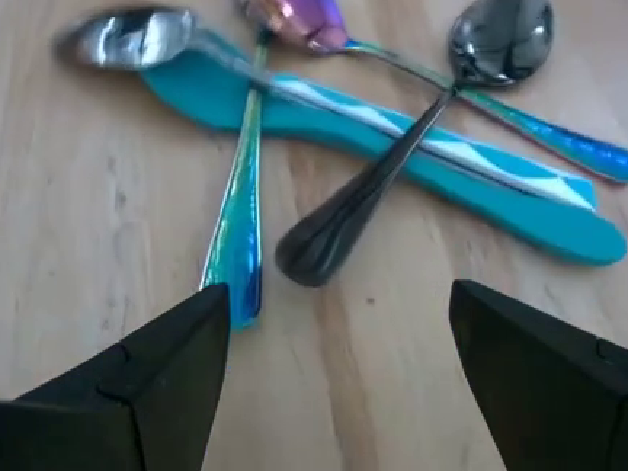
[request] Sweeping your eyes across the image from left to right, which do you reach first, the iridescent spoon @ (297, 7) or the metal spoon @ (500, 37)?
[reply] The iridescent spoon
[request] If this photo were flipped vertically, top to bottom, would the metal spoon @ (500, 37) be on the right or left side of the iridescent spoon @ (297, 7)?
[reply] Right
